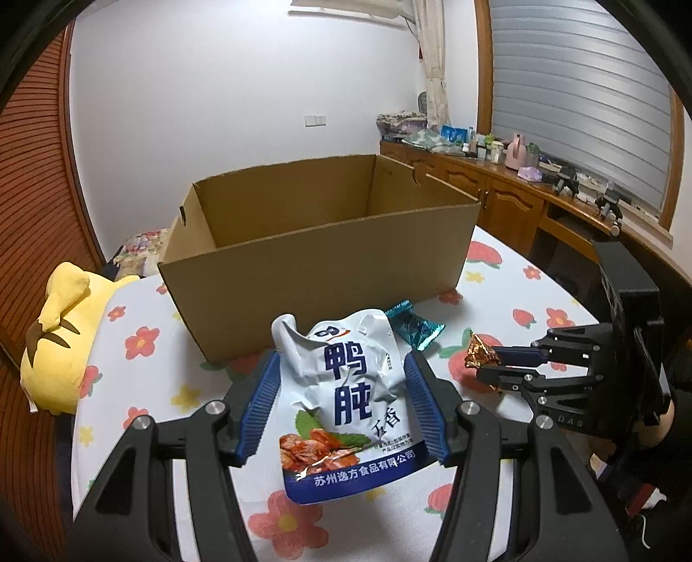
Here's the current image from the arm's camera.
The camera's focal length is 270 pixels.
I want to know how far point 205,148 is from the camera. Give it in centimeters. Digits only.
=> 155.8
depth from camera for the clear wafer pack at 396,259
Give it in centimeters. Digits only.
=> not in this picture
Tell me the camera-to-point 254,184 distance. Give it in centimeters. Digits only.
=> 36.7
